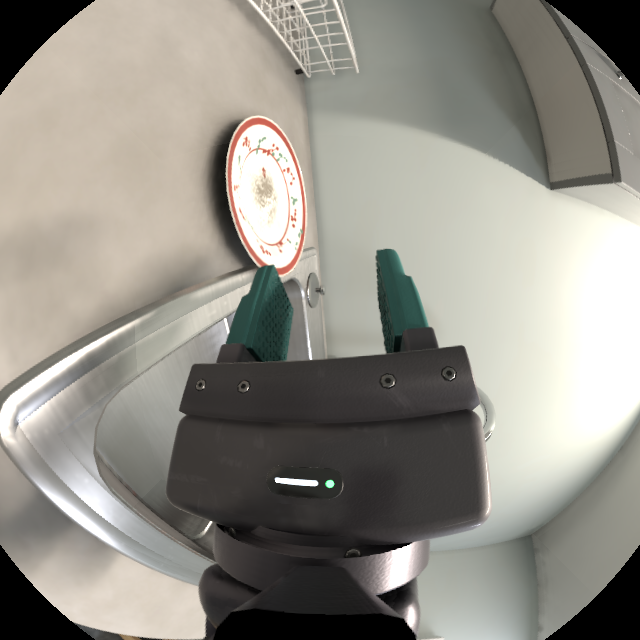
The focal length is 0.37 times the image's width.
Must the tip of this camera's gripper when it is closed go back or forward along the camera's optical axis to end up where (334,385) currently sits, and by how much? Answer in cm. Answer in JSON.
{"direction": "back", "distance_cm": 6.6}

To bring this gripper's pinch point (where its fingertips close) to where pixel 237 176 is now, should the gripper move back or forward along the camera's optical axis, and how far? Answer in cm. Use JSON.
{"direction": "forward", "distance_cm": 4.7}

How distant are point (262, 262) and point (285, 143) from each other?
0.181 m

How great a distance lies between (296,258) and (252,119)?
0.190 m

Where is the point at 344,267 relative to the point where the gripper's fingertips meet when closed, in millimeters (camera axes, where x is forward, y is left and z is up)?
(357, -46, 90)

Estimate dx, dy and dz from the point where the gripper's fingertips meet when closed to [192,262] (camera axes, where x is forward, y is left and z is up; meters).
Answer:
(0.031, 0.105, 0.024)

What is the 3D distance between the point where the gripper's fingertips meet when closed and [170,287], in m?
0.111

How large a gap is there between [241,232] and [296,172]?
181 millimetres

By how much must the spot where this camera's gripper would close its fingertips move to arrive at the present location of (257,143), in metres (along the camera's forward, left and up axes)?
(0.074, 0.075, 0.175)

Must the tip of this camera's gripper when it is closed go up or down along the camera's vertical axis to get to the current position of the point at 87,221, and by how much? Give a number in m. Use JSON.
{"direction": "up", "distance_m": 0.032}

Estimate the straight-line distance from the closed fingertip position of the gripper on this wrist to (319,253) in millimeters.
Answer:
380

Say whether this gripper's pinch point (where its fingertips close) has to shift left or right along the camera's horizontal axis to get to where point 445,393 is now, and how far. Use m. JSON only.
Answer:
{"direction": "right", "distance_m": 0.028}

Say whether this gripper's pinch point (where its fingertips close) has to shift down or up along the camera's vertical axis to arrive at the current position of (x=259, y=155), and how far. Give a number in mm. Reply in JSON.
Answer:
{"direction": "up", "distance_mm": 172}

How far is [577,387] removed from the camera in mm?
395

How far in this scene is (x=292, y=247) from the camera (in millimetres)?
307

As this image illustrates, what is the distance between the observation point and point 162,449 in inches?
10.85

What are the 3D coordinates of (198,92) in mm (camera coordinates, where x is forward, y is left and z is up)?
(117, 107, 201)

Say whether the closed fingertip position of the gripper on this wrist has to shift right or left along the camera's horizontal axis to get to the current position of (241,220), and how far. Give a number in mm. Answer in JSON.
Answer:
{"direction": "left", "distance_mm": 76}

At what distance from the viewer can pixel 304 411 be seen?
0.198ft

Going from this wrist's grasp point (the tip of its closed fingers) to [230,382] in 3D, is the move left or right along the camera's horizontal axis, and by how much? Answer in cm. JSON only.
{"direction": "left", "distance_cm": 3.5}
